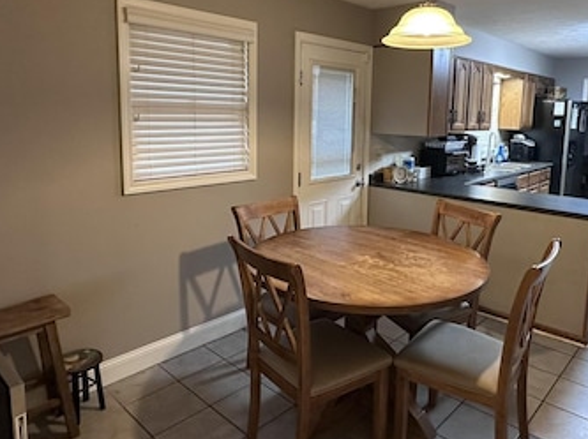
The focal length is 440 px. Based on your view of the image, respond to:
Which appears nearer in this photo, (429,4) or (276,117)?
(429,4)

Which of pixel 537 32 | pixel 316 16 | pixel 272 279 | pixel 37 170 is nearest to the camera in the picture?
pixel 272 279

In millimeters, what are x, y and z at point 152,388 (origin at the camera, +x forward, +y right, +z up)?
(2641, -767, -914)

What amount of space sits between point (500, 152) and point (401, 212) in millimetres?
2722

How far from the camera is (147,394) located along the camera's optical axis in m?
2.60

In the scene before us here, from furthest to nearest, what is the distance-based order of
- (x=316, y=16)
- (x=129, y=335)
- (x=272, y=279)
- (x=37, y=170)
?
(x=316, y=16) > (x=129, y=335) > (x=37, y=170) > (x=272, y=279)

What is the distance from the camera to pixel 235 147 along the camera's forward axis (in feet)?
9.87

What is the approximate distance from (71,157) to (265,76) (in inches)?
53.6

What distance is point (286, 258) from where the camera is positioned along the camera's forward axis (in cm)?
228

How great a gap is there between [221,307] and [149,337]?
53cm

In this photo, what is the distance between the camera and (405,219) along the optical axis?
12.6ft

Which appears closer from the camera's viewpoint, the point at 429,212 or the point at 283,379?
the point at 283,379

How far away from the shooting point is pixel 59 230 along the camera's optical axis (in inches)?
92.3

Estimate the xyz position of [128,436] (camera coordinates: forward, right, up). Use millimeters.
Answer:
(2283, -769, -1002)

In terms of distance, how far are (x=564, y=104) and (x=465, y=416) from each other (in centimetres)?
489

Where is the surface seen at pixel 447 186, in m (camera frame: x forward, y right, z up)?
(3.85, 1.38, 0.32)

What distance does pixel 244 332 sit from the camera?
10.8 ft

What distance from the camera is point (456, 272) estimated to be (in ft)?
6.78

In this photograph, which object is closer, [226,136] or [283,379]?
[283,379]

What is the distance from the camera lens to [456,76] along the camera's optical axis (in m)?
4.20

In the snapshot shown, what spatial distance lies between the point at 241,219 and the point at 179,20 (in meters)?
1.21

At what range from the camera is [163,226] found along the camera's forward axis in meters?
2.75

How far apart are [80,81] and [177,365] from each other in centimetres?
173
